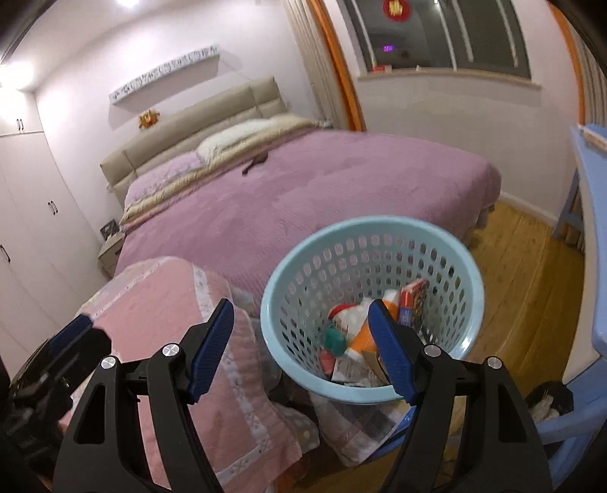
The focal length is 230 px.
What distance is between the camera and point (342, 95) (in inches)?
75.67

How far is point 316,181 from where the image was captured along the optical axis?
0.930 metres

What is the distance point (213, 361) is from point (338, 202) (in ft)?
2.343

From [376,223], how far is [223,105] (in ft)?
7.001

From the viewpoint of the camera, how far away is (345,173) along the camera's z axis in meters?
0.925

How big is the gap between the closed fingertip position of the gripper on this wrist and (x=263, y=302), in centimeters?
16.4

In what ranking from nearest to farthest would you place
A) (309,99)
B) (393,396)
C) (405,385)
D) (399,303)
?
(405,385)
(393,396)
(399,303)
(309,99)

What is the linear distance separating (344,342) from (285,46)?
2.874m

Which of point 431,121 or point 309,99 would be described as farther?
point 309,99

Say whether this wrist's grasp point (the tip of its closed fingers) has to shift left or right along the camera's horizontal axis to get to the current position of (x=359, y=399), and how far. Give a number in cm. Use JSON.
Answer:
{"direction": "right", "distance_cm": 4.5}

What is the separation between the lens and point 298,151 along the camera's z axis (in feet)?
4.532

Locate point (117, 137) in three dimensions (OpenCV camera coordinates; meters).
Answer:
(-1.779, -1.046, 1.522)

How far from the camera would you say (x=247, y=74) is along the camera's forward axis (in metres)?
1.904

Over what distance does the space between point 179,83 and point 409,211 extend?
233.4 cm

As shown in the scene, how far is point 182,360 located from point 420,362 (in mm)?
89

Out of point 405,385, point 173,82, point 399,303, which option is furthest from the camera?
point 173,82

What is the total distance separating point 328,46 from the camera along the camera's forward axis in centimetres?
161.1

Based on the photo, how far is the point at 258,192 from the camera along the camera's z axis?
3.345 feet

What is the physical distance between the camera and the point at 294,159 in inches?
49.61

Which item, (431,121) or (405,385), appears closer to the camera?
(405,385)

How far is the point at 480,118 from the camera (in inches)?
41.65

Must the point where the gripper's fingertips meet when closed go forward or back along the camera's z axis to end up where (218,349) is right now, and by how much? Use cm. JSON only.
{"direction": "back", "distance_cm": 3.5}

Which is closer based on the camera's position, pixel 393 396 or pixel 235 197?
pixel 393 396

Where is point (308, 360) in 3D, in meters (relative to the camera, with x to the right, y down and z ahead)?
(0.006, 0.160, 0.303)

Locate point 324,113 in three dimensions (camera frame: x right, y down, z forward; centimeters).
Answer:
(23.1, -151.1, 234.1)

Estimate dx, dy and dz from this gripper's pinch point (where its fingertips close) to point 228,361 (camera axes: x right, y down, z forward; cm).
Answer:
(-8.3, 8.7, 9.4)

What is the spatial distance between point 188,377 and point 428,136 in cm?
203.8
